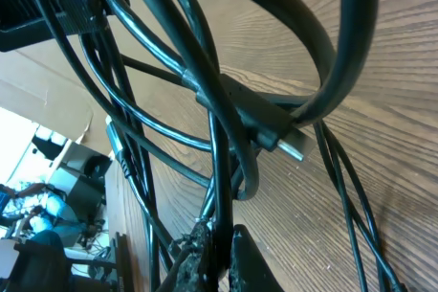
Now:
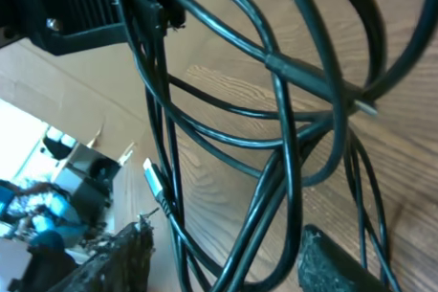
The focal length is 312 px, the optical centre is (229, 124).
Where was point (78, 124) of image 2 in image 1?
[66, 121]
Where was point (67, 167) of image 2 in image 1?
[61, 166]
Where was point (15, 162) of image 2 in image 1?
[8, 165]
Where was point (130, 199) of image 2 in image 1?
[122, 192]
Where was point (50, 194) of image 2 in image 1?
[45, 195]
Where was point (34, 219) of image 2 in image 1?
[31, 220]
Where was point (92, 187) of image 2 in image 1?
[88, 185]
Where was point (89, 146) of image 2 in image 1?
[78, 142]
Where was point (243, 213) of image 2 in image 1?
hidden
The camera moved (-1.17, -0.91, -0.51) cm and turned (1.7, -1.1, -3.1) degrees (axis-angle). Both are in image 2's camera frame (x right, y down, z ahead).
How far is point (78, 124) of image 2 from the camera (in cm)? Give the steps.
Match in image 1: (66, 121)
Lens distortion: small
Without the rotation = (66, 121) rotated by (-1.7, 1.1, 3.1) degrees = (74, 122)
Parallax in x = 74 - 78 = -4 px, too small to triangulate
Depth by eye: about 87.9 cm
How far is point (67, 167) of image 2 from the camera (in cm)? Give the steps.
Match in image 1: (61, 166)
Lens distortion: small
Without the rotation = (61, 166) rotated by (-1.7, 1.1, 3.1) degrees = (66, 166)
Parallax in x = 66 - 67 = -1 px, too small to triangulate
Depth by eye: about 339.8 cm
